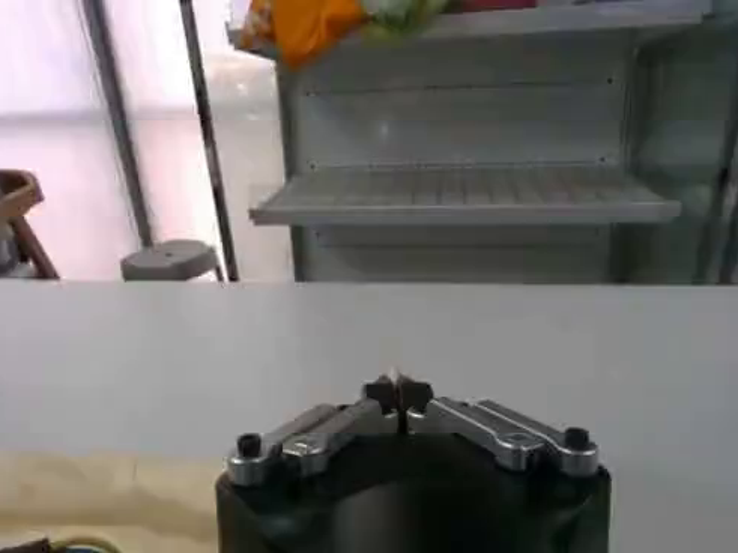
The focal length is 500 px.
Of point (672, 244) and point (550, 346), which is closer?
point (550, 346)

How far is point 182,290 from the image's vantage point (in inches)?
22.22

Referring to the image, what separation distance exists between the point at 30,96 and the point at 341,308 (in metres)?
1.835

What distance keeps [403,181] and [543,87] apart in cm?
42.2

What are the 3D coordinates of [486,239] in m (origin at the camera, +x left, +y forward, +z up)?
(-0.328, 1.385, 0.102)

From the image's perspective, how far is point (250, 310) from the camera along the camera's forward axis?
0.506m

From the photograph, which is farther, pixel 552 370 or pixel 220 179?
pixel 220 179

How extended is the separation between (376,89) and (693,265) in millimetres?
855

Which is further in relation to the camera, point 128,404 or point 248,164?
point 248,164

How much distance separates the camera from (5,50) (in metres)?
1.716

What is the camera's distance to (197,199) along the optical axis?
1769mm

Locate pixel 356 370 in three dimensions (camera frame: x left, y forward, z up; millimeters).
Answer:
(9, 393, -74)

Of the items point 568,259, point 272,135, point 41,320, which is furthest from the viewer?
point 272,135

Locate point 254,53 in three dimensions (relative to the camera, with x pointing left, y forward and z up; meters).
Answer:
(0.234, 1.035, 0.457)

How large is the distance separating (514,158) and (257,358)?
1.084 metres

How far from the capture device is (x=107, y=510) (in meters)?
0.280

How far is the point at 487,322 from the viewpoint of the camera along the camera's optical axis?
448 mm

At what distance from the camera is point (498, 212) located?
1.010 meters

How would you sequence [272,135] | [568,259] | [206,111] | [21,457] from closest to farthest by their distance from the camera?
[21,457]
[206,111]
[568,259]
[272,135]

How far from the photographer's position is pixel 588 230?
4.332 feet

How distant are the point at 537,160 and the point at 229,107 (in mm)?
962

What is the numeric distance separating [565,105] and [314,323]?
1060 millimetres

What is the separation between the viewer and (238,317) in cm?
49.0
